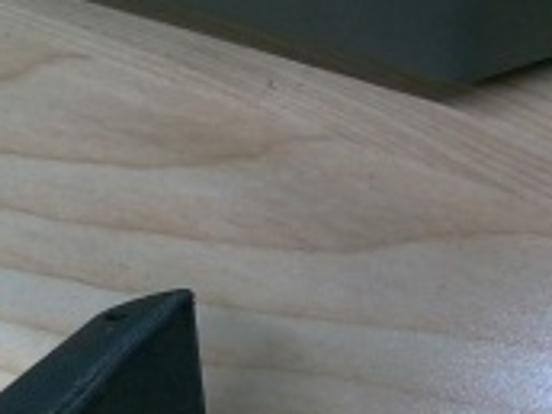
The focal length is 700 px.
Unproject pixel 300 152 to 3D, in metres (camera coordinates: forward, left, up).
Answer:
(0.124, -0.005, 0.009)

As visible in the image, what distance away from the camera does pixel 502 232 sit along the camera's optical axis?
4.20 inches

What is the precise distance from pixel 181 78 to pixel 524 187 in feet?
0.220

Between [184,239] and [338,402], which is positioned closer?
[338,402]

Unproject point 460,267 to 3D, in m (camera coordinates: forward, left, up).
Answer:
(0.104, -0.028, -0.009)

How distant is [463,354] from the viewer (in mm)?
96

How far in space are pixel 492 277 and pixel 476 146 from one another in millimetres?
26

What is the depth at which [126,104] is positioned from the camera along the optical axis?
0.454 feet

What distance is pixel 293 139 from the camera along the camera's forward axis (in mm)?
126

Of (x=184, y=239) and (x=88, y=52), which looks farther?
(x=88, y=52)

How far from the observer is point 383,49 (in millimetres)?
116

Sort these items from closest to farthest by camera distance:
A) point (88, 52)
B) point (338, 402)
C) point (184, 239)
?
point (338, 402), point (184, 239), point (88, 52)

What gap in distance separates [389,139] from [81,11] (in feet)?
0.235

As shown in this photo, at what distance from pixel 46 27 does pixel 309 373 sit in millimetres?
94

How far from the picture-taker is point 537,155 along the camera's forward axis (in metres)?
0.114

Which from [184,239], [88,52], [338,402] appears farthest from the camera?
[88,52]

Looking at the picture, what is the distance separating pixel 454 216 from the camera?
11.0 centimetres

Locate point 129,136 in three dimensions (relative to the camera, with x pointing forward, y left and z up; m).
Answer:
(0.133, 0.025, 0.012)

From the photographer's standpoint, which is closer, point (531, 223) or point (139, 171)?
point (531, 223)

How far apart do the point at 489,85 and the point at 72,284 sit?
0.078m

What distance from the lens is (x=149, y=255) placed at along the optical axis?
117 mm

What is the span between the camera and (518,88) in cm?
12.4
